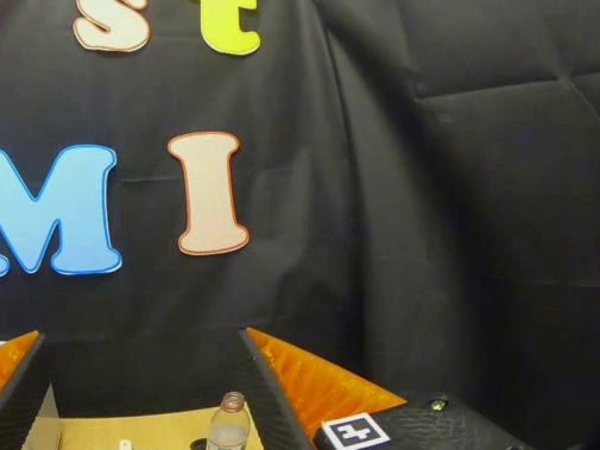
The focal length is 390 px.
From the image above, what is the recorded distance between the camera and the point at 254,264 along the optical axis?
34.46 inches

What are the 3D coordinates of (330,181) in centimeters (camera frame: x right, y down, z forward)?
(7.8, -11.8, 93.2)

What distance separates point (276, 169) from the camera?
0.907 meters

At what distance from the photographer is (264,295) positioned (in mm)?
889

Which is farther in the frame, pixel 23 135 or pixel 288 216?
pixel 288 216

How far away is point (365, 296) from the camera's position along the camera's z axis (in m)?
0.863

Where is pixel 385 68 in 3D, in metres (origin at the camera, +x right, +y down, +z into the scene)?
(0.226, -0.384, 0.801)

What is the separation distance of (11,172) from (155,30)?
0.506 metres

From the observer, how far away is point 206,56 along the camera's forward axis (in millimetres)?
810

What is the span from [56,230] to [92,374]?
36.0cm

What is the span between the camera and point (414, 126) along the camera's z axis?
2.534 feet

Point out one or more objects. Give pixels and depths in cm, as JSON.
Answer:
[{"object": "plastic bottle", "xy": [228, 437], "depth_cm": 44.2}]

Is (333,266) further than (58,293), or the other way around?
(333,266)

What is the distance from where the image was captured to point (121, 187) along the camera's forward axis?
0.691m

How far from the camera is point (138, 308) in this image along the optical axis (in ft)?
2.349

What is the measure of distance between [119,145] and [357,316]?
2.358 ft

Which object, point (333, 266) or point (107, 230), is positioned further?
point (333, 266)

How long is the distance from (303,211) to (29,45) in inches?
30.02
